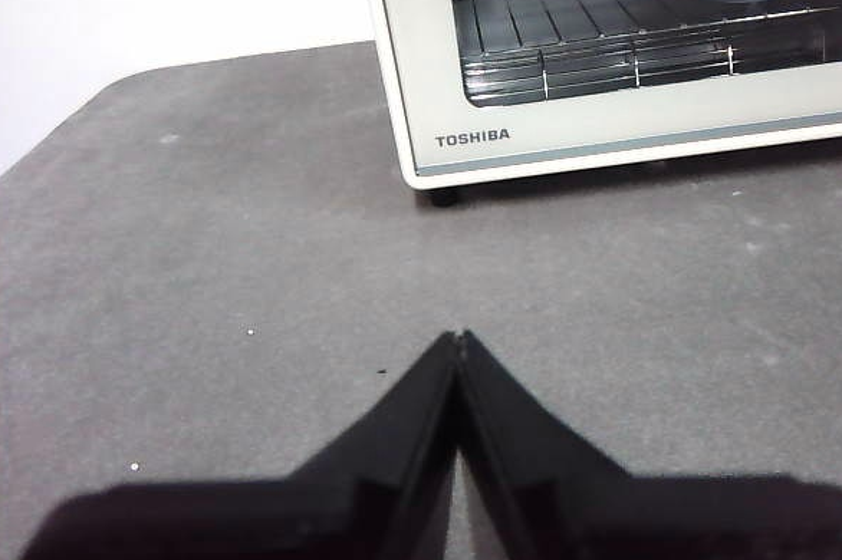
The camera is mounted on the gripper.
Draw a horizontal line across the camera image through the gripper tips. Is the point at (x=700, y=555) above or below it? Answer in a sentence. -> The point at (x=700, y=555) appears below the gripper tips in the camera image.
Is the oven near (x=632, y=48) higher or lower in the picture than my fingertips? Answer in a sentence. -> The oven near (x=632, y=48) is higher in the picture.
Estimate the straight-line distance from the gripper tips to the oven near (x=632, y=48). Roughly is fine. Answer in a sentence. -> The oven near (x=632, y=48) is 265 millimeters away.
